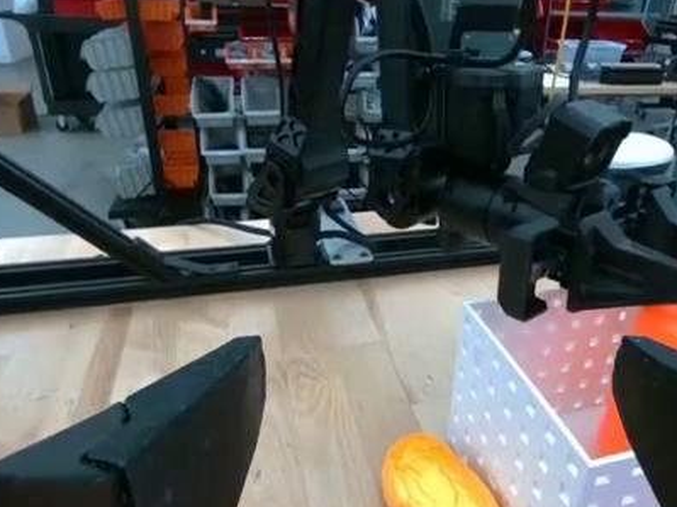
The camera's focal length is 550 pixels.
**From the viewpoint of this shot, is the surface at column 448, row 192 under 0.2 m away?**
No

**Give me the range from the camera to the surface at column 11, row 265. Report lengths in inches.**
24.2 in

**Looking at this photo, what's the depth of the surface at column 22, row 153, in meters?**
3.632 m

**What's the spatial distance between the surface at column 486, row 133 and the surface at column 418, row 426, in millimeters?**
227 mm

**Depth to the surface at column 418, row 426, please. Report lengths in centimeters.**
42.3 cm

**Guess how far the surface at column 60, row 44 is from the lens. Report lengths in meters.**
3.601 m

